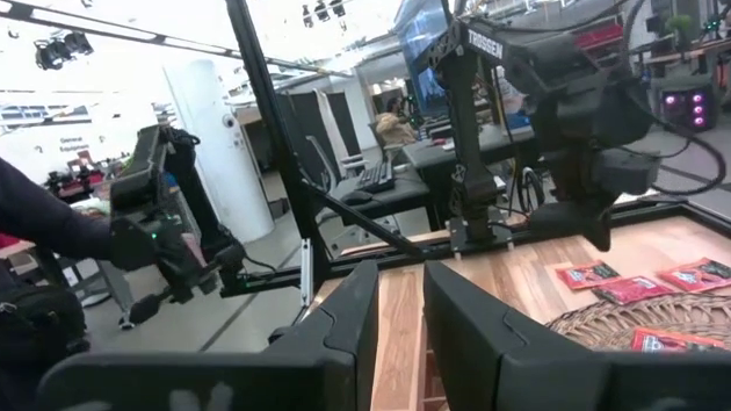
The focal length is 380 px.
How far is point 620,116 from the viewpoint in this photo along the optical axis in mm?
364

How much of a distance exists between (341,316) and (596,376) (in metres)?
0.04

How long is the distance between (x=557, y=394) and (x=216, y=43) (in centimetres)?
456.8

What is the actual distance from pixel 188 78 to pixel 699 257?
13.660 ft

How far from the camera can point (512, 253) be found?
0.73 metres

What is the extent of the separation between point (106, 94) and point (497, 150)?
15.033 feet

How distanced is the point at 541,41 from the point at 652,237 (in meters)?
0.43

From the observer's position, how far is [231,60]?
4.34 m

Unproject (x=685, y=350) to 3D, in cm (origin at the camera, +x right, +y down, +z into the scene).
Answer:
(34.1, 15.4, 39.8)

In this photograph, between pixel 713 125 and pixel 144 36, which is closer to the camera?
pixel 144 36

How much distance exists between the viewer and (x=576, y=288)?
566mm

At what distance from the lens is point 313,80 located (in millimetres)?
4855

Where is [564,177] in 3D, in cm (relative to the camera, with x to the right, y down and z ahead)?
(23.9, -3.4, 45.1)

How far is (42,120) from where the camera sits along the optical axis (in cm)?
380.8

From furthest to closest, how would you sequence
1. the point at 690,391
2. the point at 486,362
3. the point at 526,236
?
the point at 526,236 → the point at 486,362 → the point at 690,391

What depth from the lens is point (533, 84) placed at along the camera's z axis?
0.43m

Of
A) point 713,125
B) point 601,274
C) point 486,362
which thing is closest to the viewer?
point 486,362

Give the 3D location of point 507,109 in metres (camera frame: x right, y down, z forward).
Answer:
(0.436, -0.293, 1.155)

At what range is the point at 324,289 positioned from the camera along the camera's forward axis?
32.28 inches

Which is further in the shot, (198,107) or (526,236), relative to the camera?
(198,107)

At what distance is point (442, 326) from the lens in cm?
8.7

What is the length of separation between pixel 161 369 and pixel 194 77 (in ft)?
14.19

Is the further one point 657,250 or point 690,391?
point 657,250
